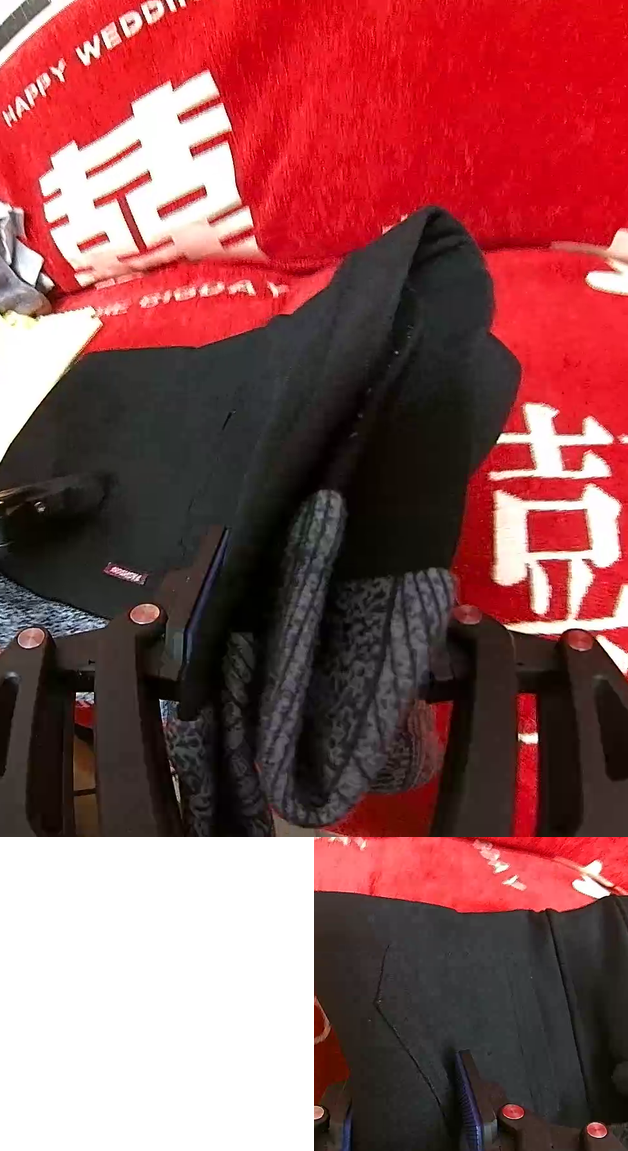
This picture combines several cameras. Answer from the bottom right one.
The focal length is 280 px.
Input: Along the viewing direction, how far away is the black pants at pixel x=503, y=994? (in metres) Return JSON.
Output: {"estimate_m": 0.154}
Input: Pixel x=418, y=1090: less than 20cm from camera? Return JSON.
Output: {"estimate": true}
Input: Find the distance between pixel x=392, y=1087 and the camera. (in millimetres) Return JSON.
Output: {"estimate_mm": 99}
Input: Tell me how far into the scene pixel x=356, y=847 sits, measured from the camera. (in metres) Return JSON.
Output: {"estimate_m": 0.326}
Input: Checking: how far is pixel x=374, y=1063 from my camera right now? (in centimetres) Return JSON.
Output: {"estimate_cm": 10.0}
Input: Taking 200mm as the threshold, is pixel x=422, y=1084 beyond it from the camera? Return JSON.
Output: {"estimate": false}
